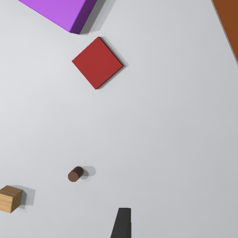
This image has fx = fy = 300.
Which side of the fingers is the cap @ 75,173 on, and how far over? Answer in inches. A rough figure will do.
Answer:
Left: 5 in.
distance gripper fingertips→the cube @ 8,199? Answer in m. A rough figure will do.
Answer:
0.40 m.
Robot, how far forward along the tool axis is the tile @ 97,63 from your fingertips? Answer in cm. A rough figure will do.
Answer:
30 cm.
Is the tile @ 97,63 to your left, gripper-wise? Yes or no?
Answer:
Yes.
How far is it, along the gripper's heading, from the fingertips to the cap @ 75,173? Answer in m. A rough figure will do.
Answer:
0.26 m.
